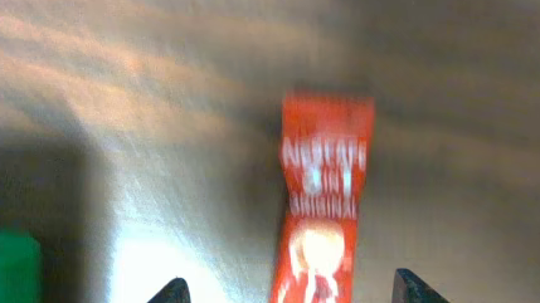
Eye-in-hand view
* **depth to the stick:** 13.9 centimeters
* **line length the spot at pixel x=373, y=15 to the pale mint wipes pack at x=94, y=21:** not in frame
